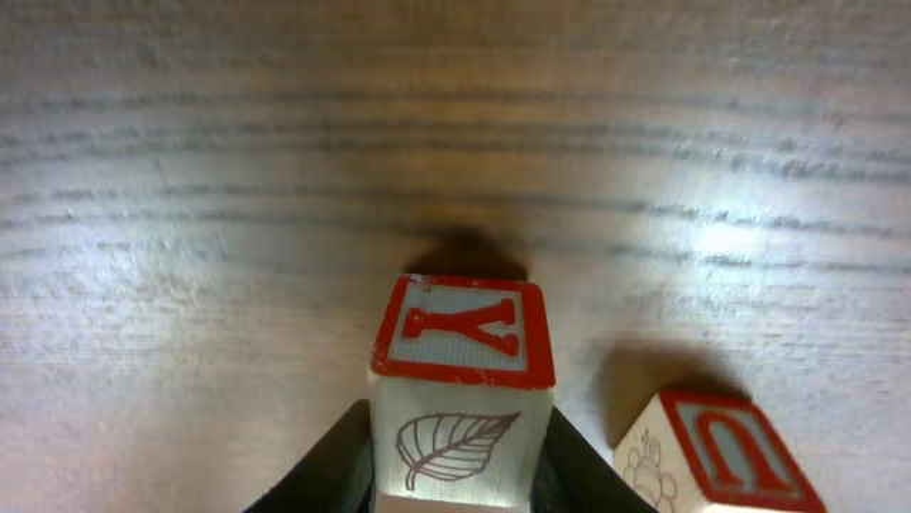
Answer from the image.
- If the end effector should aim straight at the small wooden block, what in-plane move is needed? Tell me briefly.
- Move 0.1 inches to the right and 0.9 inches up.
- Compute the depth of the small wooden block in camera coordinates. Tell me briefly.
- Estimated at 2.8 inches.
